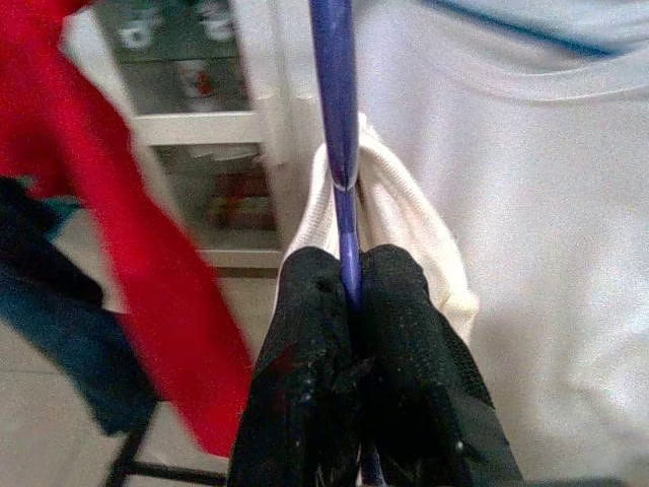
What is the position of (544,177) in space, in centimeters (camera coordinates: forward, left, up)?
(21.0, -11.2, 3.1)

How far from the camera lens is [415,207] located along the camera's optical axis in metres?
0.140

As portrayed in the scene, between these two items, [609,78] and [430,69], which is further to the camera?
[430,69]

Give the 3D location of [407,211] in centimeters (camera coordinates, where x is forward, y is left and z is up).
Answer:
(14.2, -2.8, 0.9)

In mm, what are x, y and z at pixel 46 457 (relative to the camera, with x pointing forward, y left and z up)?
(801, 564, -439)

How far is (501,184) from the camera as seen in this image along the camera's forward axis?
0.232 m

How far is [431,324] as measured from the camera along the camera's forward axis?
6.7 cm

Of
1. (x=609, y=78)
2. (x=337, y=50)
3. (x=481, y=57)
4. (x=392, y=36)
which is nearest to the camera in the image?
(x=337, y=50)

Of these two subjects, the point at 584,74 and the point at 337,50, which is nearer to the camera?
the point at 337,50

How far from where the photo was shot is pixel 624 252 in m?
0.194

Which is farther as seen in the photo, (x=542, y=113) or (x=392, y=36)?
(x=392, y=36)

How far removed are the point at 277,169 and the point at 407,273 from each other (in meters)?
0.785

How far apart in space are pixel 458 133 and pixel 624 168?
0.288 feet

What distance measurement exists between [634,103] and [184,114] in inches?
33.18

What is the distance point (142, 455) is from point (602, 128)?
899 mm

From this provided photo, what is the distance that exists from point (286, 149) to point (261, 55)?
0.188 meters

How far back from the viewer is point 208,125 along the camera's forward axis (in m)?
0.846

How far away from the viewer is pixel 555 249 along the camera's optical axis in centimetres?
22.5

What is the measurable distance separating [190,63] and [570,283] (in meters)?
0.806

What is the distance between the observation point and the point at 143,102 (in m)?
0.869

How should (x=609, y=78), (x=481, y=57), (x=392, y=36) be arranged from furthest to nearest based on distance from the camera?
(x=392, y=36), (x=481, y=57), (x=609, y=78)

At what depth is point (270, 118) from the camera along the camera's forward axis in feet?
2.519

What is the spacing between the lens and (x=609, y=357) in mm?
220
